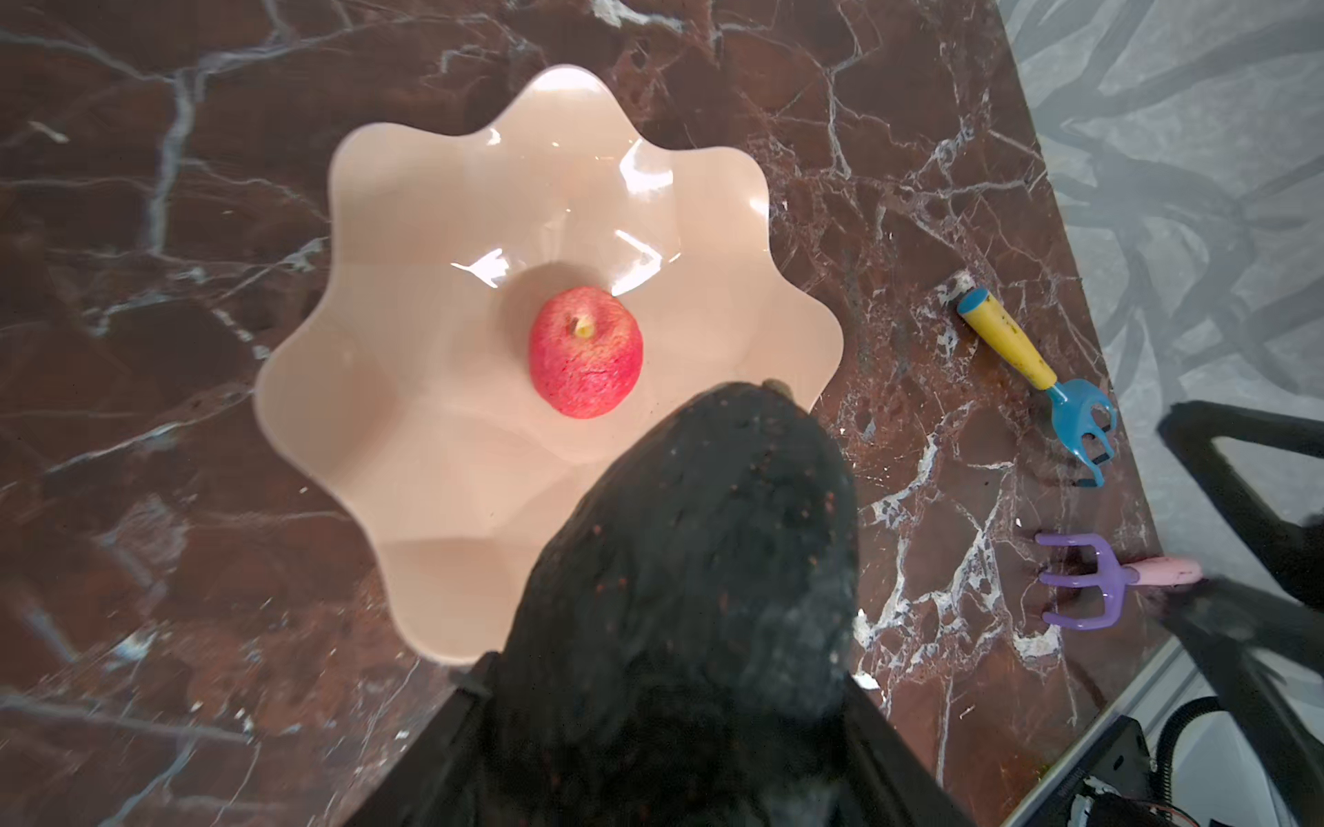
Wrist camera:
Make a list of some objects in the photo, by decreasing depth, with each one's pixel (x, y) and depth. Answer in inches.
- blue yellow toy rake: [1074, 401]; 15.6 in
- red apple: [585, 348]; 8.4 in
- beige scalloped bowl: [407, 394]; 8.2 in

